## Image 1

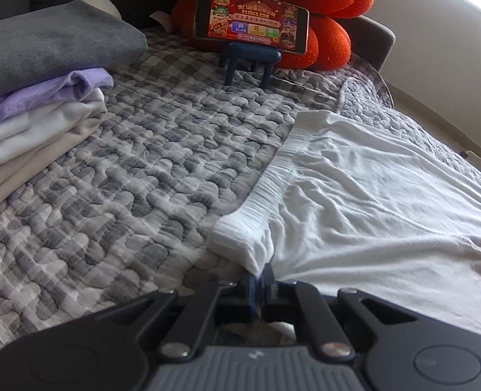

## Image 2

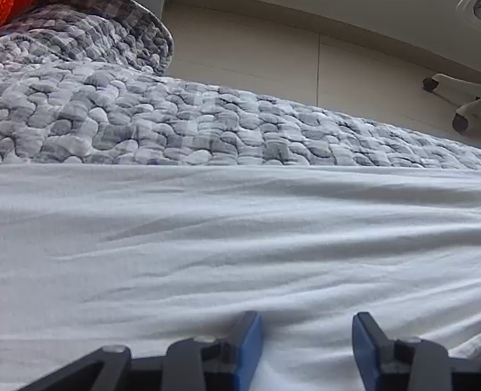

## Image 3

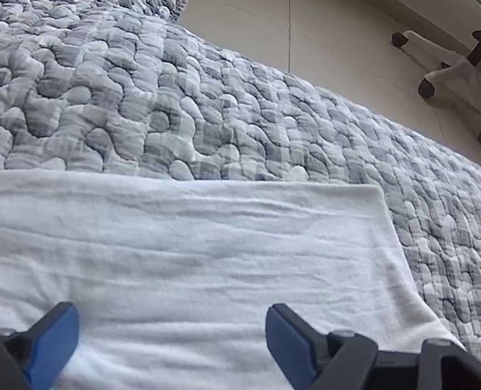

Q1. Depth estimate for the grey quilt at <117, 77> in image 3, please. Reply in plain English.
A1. Somewhere near 0.239 m.

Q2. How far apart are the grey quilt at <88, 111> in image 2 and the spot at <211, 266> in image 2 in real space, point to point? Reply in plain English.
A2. About 0.149 m, straight-line.

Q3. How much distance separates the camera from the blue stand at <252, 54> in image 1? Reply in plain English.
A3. Approximately 0.319 m.

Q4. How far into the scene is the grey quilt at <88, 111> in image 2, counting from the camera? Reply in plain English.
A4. Roughly 0.263 m.

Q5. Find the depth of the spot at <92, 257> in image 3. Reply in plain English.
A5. I'd estimate 0.167 m.

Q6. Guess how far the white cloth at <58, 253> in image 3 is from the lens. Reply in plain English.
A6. It's 0.160 m away.

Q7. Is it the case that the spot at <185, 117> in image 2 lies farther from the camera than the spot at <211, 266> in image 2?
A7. yes

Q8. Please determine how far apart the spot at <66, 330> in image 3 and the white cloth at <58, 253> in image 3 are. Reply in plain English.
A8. That's roughly 0.053 m.

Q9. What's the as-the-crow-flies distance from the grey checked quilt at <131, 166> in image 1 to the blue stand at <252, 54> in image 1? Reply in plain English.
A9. It's about 0.214 m.

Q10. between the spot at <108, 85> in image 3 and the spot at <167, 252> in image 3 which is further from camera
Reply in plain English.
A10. My answer is the spot at <108, 85> in image 3.

